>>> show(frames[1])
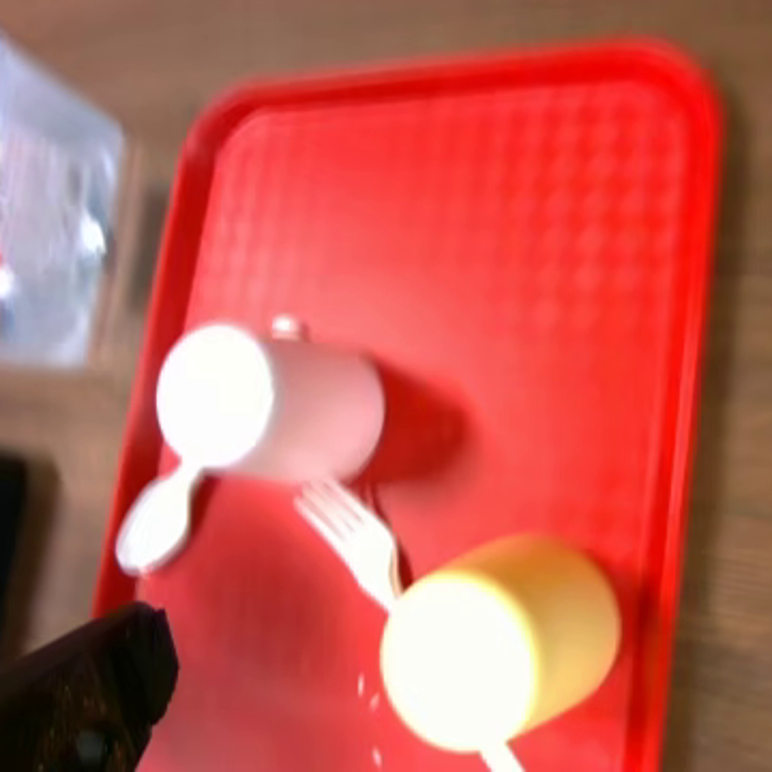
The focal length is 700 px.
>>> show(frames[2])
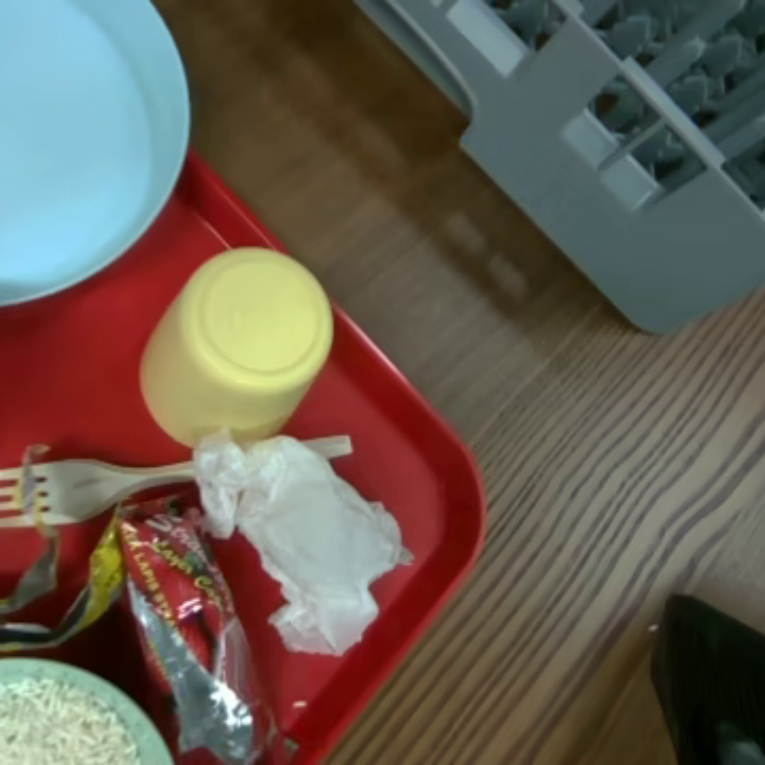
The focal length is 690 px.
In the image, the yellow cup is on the left.
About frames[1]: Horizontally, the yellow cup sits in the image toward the right.
